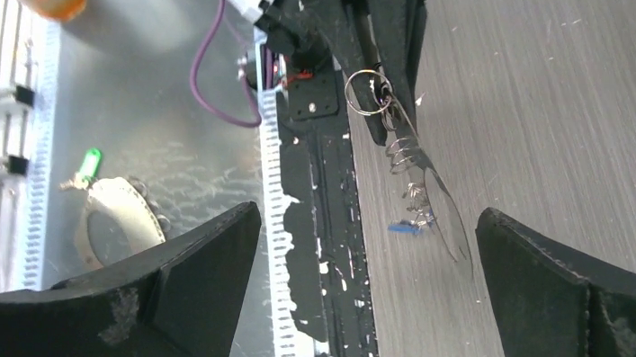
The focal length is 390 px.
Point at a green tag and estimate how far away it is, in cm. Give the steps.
Pixel: (88, 169)
Endpoints: (84, 178), (97, 149)
Size in pixels = sqrt((97 - 84)**2 + (178 - 149)**2) = 32 px
Physical size ~ 4.6 cm
Depth = focal length * physical size / size in pixels = 390 * 4.6 / 32 = 56.1 cm
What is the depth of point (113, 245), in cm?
53.9
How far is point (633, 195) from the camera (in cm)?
47.2
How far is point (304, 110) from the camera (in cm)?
54.6
